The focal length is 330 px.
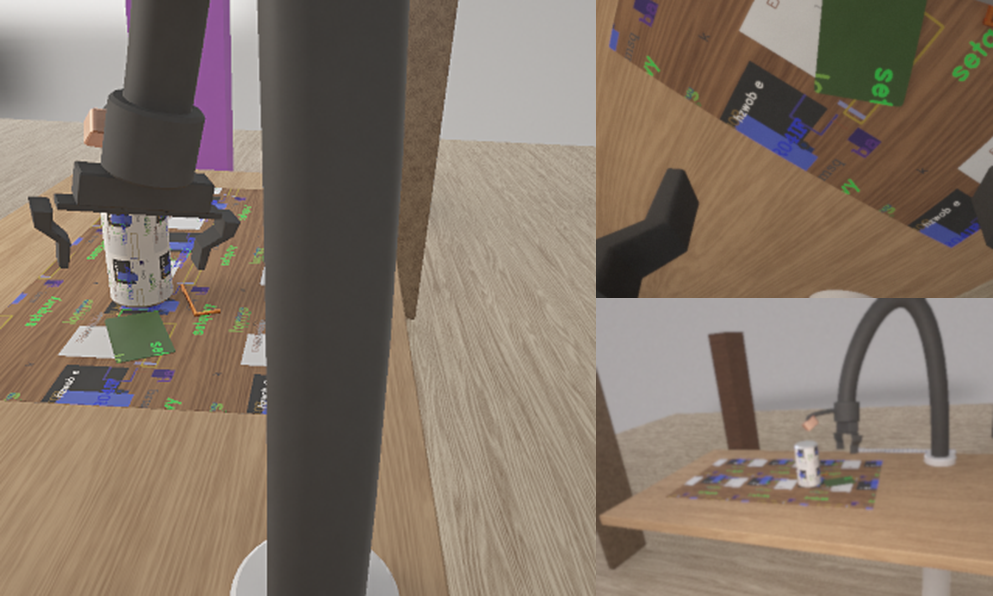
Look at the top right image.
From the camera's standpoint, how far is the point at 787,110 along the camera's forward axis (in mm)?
212

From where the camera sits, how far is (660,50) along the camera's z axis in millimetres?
207

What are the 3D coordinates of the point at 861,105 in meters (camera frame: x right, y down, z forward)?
(0.040, -0.026, 0.196)

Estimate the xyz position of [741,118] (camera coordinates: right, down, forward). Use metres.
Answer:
(-0.036, -0.020, 0.225)

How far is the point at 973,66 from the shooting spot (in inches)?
6.39

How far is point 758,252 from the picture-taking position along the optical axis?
0.335 meters

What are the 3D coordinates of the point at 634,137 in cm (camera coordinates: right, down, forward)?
(-14.0, -0.6, 27.2)

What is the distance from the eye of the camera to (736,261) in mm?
363

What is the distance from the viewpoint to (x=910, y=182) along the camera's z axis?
0.744 feet

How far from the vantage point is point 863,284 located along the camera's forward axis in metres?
0.333

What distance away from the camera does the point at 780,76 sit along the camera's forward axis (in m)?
0.197

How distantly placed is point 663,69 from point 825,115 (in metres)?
0.116

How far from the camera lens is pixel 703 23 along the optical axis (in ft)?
0.610
